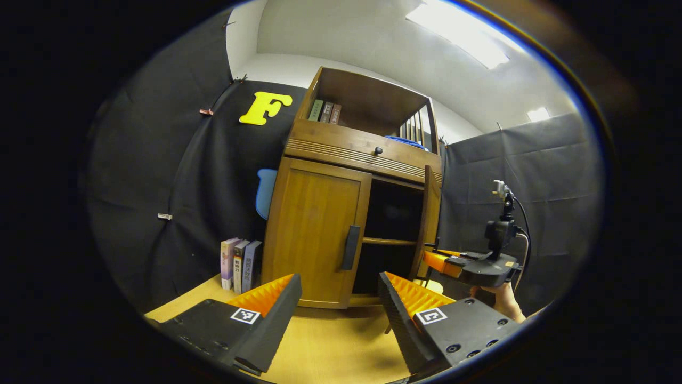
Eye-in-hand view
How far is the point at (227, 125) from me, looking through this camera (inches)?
31.8 in.
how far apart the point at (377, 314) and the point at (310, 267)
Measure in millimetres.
430 mm.
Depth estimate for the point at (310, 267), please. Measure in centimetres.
46.2 cm.
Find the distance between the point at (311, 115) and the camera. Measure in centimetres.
75.5 cm.
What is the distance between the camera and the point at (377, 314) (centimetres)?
54.3 cm.
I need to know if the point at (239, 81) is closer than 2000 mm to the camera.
Yes.
